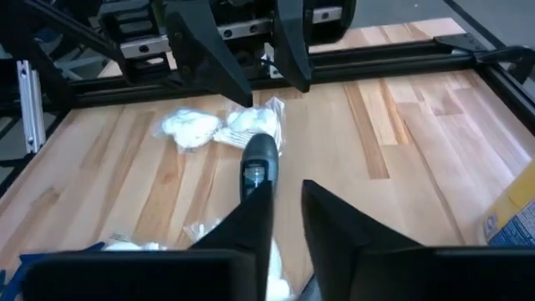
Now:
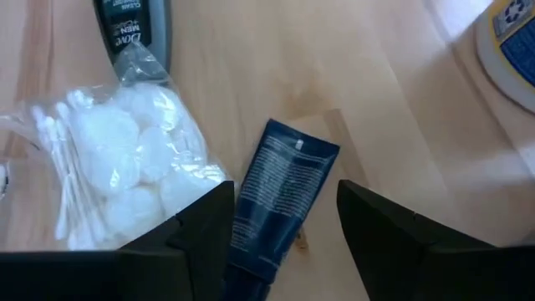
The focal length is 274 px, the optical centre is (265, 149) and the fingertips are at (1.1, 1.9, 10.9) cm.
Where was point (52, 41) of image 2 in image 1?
[211, 185]
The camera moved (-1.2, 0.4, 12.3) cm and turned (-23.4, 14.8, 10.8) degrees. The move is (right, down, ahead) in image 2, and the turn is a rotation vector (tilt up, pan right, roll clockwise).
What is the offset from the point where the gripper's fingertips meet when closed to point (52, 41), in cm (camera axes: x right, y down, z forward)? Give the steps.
Same point in image 1: (211, 185)
Lens distortion: small
With the camera's turn undone = (211, 185) rotated by (23.4, -14.8, -10.8) degrees = (126, 87)
Disparity in x = 126 - 52 = 74 px
Pixels from centre = 126 - 265 = -139 px
Depth = (focal length * move right - pixels from centre * move ahead) / disparity = (274 * (-1.2) - (-139) * 12.3) / 74 = (-328.8 - (-1709.7)) / 74 = 1380.9 / 74 = 18.7 cm
Right of the camera: about -14.8 cm
Down from the camera: about -7.4 cm
From the fingertips = (right, down, depth) - fingertips = (-14.8, -7.4, 18.7) - (1.1, 1.9, 10.9) = (-15.9, -9.3, 7.8) cm
Would the fingertips close on that exact spot? no
